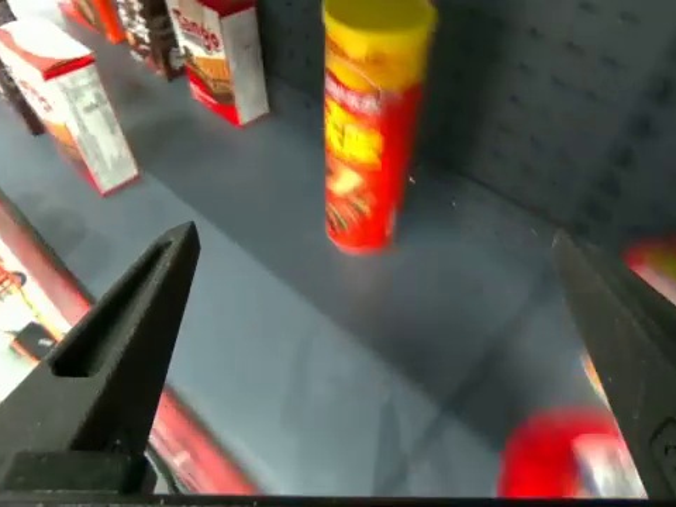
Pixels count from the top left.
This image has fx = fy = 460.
From where the picture was taken, the spot at (148, 369) is about 9 cm away.
From where the picture was taken, the spot at (133, 473) is about 6 cm away.
From where the picture was taken, the spot at (544, 472) is about 21 cm away.
From where the picture was taken, the spot at (154, 68) is about 61 cm away.
